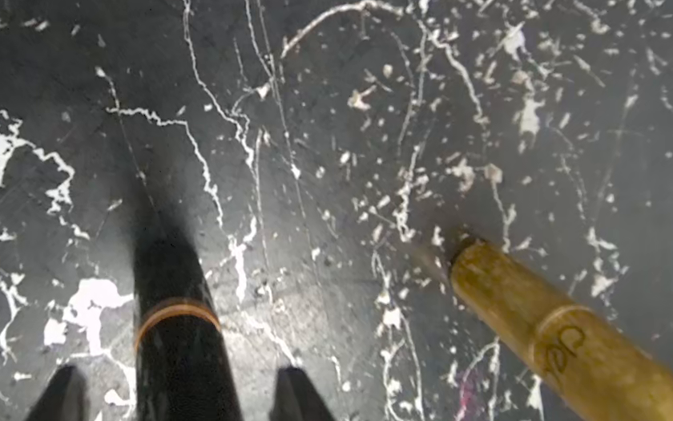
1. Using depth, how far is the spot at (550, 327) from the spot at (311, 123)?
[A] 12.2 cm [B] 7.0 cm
B
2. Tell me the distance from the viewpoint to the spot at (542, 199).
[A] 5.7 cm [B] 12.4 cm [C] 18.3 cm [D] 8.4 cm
C
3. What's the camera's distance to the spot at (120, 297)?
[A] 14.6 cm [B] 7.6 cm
A
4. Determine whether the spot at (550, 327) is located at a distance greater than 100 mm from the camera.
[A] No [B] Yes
B
